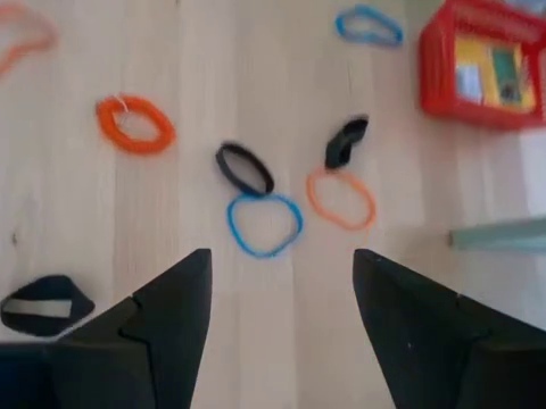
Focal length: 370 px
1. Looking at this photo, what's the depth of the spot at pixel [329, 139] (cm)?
33.9 centimeters
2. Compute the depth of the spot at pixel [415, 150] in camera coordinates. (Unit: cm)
37.2 centimeters
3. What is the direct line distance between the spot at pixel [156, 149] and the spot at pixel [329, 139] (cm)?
15.4 centimeters
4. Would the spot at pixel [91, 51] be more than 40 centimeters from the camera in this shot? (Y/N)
N
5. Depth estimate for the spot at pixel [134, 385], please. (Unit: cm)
5.0 centimeters
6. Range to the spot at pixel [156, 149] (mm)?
279 millimeters
